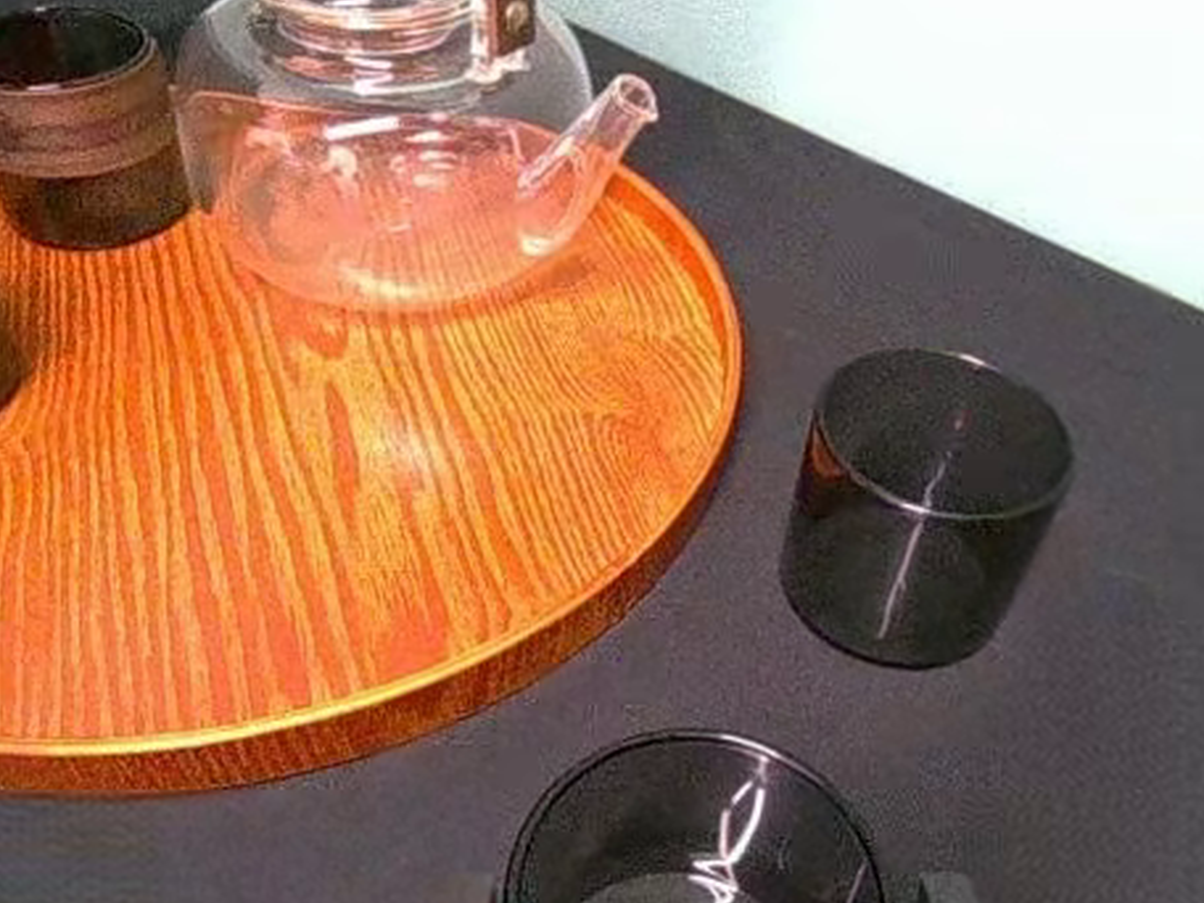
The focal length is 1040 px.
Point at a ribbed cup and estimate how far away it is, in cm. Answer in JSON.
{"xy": [67, 117], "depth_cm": 33.7}
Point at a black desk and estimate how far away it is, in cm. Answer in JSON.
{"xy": [1194, 819], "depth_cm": 25.3}
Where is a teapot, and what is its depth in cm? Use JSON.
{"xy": [389, 143], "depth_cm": 31.6}
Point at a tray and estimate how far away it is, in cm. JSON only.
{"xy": [431, 473], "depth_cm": 30.9}
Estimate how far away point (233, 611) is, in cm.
27.0
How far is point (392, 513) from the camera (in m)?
0.297
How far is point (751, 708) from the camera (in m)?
0.266
